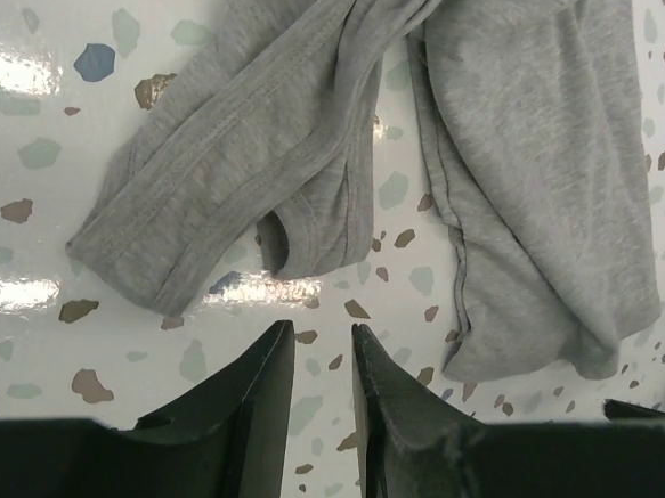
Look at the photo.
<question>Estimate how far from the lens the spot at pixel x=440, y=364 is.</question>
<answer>It's 0.274 m away.</answer>
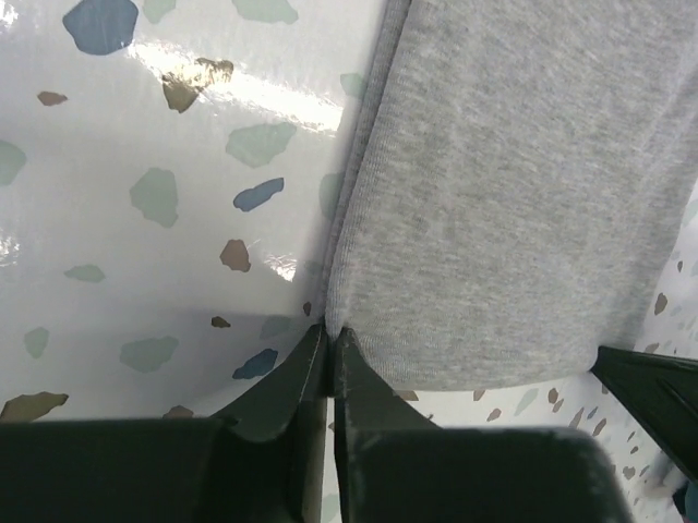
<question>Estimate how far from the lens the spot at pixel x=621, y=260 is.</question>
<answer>It's 0.223 m away.</answer>
